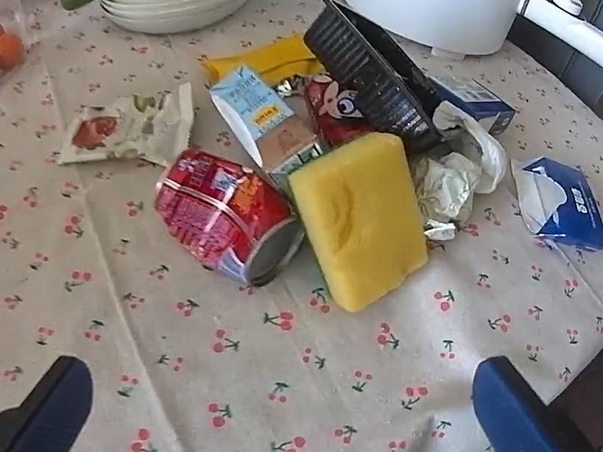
How far is the snack wrapper from where the picture was taken? In millimeters, please. Answer in JSON. -> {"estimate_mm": 343}
the crushed red can, width
In millimeters, please. Answer in JSON. -> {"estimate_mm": 89}
Between the black plastic tray and the blue tissue pack, which is at greater depth? Answer in JSON. -> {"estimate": "blue tissue pack"}
I'm wondering how far the crushed red can @ (x=223, y=223) is from the milk carton @ (x=259, y=115). In millimeters, please. Answer in JSON. -> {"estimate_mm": 73}
Between the yellow sponge and the milk carton, which is at greater depth? Answer in JSON. -> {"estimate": "milk carton"}
